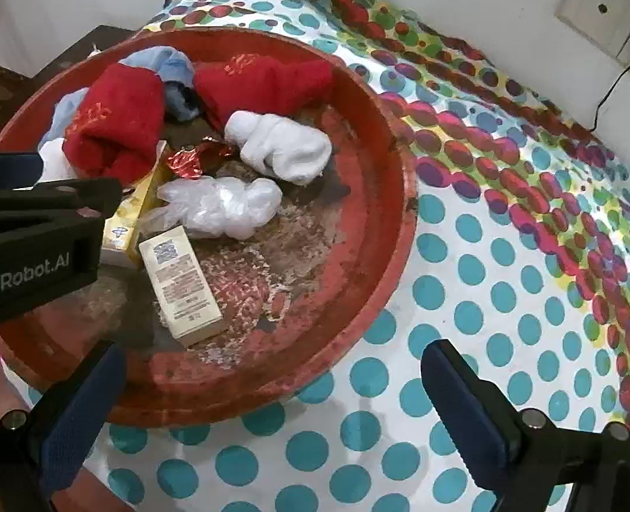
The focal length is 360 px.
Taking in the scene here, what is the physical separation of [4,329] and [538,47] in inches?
21.74

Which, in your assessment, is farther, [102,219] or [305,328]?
[305,328]

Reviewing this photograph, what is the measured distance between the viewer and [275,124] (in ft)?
0.718

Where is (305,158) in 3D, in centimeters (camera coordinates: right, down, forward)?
(-0.5, -6.1, 22.0)

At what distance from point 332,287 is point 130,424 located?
0.470ft

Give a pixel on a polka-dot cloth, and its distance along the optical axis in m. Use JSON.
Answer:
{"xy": [479, 286], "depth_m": 0.243}

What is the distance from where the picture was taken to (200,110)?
0.885ft

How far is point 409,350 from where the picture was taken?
21.7 centimetres

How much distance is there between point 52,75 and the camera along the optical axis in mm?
481

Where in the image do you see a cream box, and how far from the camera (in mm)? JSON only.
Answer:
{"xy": [183, 286], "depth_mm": 184}

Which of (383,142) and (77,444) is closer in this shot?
(77,444)

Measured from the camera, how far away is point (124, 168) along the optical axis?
187 mm

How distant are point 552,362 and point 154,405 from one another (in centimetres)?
27.3

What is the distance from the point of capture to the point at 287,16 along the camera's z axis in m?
0.319

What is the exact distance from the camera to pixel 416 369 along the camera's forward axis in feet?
0.698

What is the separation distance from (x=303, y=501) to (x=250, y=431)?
0.176ft

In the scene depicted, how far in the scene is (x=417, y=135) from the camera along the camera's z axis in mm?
296

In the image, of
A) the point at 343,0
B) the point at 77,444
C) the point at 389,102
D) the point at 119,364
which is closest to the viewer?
the point at 77,444

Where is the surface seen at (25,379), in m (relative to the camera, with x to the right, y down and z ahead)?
(-0.152, 0.070, 0.137)
